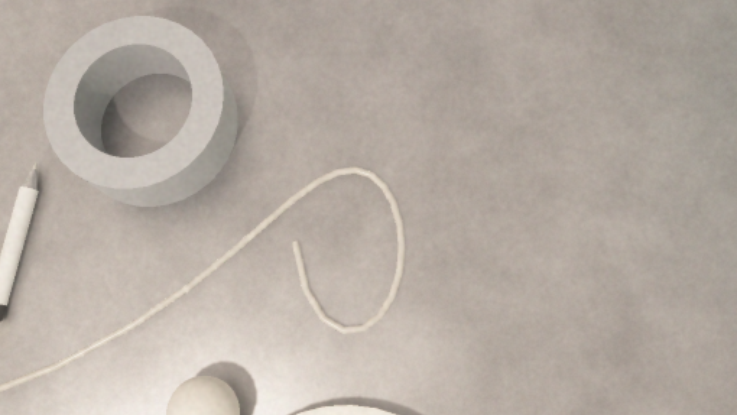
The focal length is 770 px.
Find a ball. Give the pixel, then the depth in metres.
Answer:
(203,414), 0.433 metres

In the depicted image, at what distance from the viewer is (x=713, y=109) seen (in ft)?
1.67

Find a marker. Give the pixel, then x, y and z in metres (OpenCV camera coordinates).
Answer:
[12,247], at (-0.232, 0.026, 0.489)

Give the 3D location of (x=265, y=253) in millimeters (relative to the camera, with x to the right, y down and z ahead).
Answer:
(-67, 30, 496)

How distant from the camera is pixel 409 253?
1.620ft

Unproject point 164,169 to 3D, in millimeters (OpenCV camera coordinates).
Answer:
(-124, -23, 460)

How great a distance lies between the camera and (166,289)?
49.2 cm

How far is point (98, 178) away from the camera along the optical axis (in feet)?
1.51

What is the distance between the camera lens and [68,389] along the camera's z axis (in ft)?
1.57

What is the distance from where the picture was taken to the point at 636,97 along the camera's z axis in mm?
513

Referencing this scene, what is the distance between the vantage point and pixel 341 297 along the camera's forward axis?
0.49m

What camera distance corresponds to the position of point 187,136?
46.4 cm
